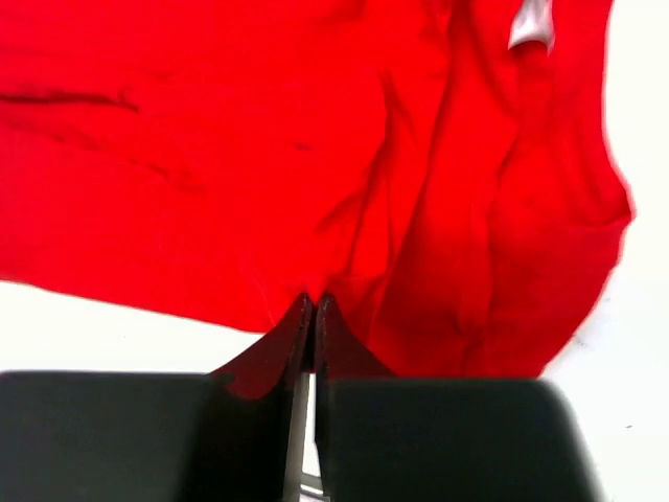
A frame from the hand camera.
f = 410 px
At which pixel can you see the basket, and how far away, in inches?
Basket not found.

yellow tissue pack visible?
Nope.

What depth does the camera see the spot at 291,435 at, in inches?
Approximately 2.5 in.

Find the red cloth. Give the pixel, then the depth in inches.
439,188, 8.1 in

